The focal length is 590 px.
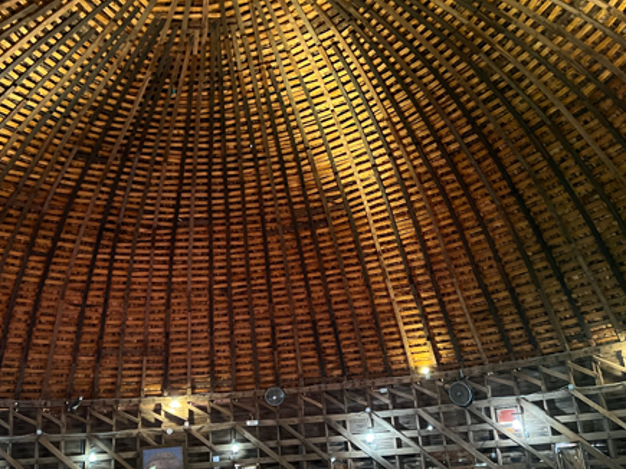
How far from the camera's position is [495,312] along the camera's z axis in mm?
16877

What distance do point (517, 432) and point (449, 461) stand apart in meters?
2.12

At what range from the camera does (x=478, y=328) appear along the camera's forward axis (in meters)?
17.3

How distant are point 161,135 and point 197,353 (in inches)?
284

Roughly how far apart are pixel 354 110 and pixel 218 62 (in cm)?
351

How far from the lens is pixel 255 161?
1639cm

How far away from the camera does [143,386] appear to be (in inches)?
724

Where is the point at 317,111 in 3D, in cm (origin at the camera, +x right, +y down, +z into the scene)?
(9, -310, 1517)

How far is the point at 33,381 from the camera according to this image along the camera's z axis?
57.0 feet

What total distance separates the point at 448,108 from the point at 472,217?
3.22 meters

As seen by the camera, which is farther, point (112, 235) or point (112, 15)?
point (112, 235)

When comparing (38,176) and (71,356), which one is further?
(71,356)

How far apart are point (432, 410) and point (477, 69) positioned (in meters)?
10.1

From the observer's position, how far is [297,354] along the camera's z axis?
1872cm

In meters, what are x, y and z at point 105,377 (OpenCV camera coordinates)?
(-6.54, 4.52, 18.18)

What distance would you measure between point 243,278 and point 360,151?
18.0ft

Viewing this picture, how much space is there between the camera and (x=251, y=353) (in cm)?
1885

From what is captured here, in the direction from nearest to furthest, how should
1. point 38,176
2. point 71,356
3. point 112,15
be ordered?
point 112,15 < point 38,176 < point 71,356

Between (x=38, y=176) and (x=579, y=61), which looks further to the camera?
(x=38, y=176)

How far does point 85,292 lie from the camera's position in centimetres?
1725

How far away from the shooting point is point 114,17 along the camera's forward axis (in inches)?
479

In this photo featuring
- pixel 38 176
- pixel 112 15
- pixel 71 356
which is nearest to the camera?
pixel 112 15

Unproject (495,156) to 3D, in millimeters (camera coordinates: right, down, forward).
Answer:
(4467, -1910, 14955)
